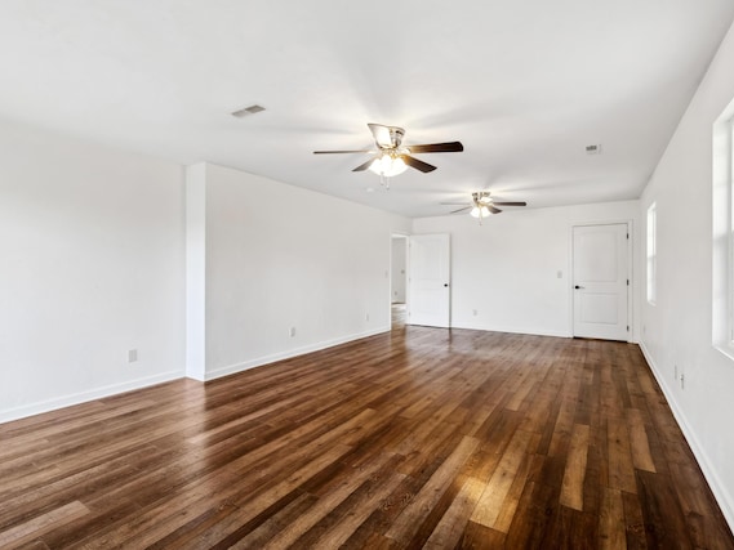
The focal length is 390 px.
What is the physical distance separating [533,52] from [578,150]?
209 centimetres

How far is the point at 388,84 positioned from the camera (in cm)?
250

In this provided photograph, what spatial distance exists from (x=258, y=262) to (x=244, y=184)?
0.99 m

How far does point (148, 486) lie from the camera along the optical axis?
2.18m

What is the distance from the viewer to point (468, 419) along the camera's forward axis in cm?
326

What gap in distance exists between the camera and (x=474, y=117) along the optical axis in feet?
10.1

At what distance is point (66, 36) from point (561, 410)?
441 cm

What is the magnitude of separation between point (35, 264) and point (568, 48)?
427 centimetres

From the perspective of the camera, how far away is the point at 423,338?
7.02m

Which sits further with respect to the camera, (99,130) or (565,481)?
(99,130)

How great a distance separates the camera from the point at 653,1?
1.81 metres

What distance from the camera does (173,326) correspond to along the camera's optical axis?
431cm

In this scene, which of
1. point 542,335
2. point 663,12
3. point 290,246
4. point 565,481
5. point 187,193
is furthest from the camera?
point 542,335

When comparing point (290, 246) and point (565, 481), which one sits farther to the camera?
point (290, 246)

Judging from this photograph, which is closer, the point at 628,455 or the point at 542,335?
the point at 628,455

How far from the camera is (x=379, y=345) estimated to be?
6.29m

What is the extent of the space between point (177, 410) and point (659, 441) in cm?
385

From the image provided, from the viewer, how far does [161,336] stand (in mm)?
4200

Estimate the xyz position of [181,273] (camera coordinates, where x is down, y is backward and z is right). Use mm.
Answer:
(-15, -4395, -2178)

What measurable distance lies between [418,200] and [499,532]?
530 cm

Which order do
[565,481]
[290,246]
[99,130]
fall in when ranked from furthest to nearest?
[290,246] → [99,130] → [565,481]

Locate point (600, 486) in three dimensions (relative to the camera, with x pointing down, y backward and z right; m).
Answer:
(1.22, -2.29, 1.34)

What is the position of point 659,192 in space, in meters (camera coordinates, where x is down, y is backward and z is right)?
(-0.89, -4.34, 3.16)
